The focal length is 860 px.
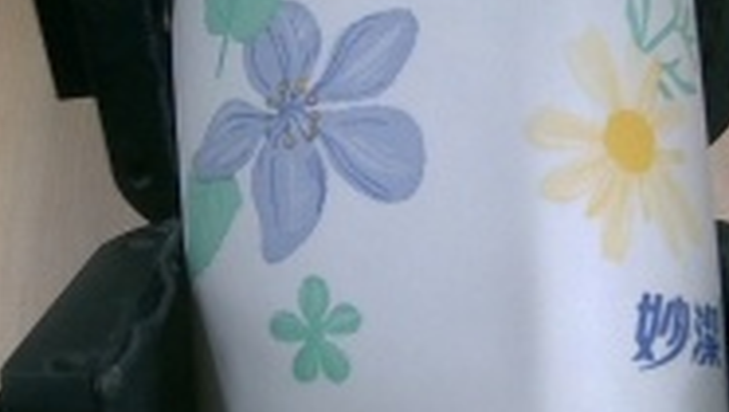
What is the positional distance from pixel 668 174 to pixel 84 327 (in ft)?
0.17

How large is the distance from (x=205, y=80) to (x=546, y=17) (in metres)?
0.03

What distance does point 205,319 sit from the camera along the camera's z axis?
78 millimetres

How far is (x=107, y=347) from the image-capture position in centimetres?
6.5

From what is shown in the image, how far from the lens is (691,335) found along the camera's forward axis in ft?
0.24

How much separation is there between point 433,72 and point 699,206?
28 millimetres

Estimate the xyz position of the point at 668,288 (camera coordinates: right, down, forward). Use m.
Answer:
(0.026, 0.007, 0.071)

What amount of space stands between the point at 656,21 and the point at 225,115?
3.8 cm

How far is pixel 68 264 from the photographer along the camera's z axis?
0.21m

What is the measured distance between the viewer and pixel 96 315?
71 mm

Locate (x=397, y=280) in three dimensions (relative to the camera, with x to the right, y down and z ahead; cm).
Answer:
(0.3, 0.6, 6.8)

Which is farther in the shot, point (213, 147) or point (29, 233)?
point (29, 233)

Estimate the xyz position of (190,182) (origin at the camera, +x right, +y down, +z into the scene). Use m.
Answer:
(-0.016, -0.002, 0.081)

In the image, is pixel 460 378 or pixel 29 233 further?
pixel 29 233

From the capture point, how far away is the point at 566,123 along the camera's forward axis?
0.07 m

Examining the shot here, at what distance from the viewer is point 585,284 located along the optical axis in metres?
0.07

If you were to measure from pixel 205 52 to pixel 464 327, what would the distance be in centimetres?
3.4

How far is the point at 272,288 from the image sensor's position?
72 millimetres

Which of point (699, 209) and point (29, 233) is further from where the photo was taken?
point (29, 233)

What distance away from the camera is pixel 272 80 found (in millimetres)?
72
